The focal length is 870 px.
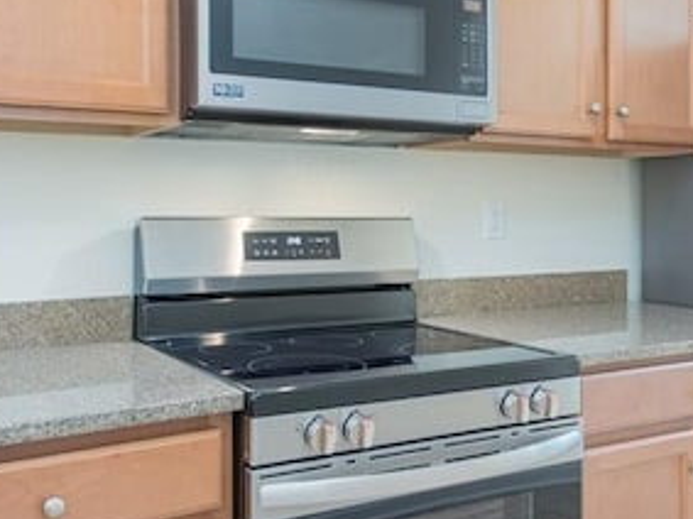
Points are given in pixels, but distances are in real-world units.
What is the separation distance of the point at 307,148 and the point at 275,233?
0.87 ft

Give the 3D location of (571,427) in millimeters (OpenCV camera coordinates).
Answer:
(450, 332, 1762)

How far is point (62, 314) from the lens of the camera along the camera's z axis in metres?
1.86

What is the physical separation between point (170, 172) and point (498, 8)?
2.84 feet

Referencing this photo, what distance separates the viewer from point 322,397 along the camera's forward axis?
146cm

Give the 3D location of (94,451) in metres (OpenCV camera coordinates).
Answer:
(-0.38, 0.28, 1.33)

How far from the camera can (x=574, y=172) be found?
2.64 meters

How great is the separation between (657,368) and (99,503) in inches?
48.1

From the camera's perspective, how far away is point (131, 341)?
6.25 ft

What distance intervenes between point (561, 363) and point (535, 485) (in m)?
0.24

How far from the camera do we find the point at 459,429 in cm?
161

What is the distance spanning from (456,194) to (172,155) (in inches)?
32.5

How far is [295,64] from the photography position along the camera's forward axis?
1702 mm

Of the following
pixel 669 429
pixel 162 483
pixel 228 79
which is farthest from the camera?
pixel 669 429

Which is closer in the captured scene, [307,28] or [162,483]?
[162,483]

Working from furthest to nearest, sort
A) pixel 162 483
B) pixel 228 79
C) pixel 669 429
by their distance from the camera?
pixel 669 429, pixel 228 79, pixel 162 483

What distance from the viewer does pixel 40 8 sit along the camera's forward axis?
5.05 feet

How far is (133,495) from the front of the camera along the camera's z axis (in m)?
1.36

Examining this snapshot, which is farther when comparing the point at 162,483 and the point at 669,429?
the point at 669,429

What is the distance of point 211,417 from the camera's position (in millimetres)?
1423

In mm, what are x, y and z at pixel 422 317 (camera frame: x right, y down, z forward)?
(203, 151, 2340)

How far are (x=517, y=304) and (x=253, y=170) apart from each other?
894mm
